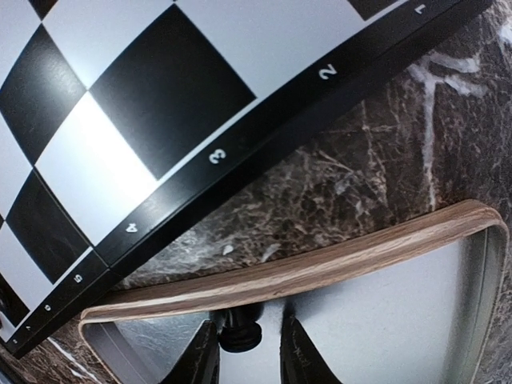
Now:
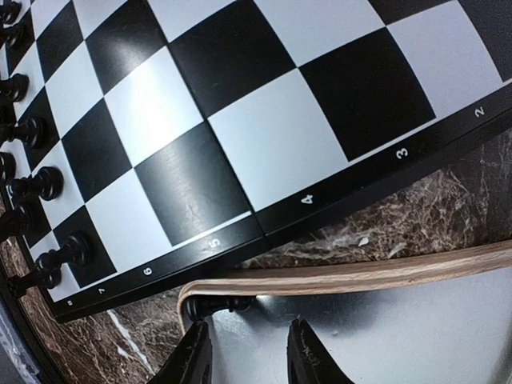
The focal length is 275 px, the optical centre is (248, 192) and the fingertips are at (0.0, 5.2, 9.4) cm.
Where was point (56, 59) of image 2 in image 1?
out of view
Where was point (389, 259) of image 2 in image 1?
[263, 263]
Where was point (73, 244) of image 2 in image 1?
out of view
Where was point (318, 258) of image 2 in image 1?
[186, 272]
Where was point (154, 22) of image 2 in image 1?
out of view
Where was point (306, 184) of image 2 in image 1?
[125, 213]
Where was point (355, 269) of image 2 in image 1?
[220, 281]
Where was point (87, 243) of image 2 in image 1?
[2, 291]
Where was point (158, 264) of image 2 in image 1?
[51, 300]
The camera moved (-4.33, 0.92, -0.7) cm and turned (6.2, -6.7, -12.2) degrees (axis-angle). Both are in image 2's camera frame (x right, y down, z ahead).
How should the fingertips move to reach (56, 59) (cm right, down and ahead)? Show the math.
In image 1: out of view, so can't triangulate
Depth by eye ≈ 9.5 cm
Right of the camera ≈ -8.9 cm
Down from the camera ≈ -6.2 cm
Offset = (right, down, depth) - fingertips = (-8.9, -6.2, 9.5) - (0.0, 5.2, 9.4) = (-8.9, -11.4, 0.1) cm
Would the fingertips close on that exact spot? no
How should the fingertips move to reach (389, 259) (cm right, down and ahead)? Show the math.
In image 1: (263, 263)
Lens distortion: too large to triangulate
Depth by eye ≈ 9.1 cm
Right of the camera ≈ 5.2 cm
Down from the camera ≈ 2.5 cm
Offset = (right, down, depth) - fingertips = (5.2, 2.5, 9.1) - (0.0, 5.2, 9.4) = (5.2, -2.7, -0.3) cm
Would the fingertips close on that exact spot? no
